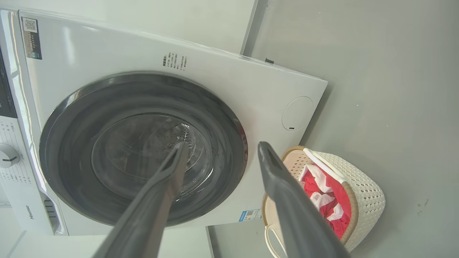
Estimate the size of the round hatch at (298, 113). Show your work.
Actual size ≈ 10.9 cm
Edges: (289, 130), (307, 97)
Apparent size = √((307 − 289)² + (130 − 97)²) = 38 px
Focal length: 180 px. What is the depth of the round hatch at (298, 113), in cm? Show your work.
Distance from the camera = focal length × actual size / apparent size = 180 × 10.9 / 38 = 51.6 cm
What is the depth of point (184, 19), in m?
0.824
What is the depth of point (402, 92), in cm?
34.6
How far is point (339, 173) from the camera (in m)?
0.333
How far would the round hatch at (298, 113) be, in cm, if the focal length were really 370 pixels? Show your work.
Distance from the camera = focal length × actual size / apparent size = 370 × 10.9 / 38 = 106.1 cm
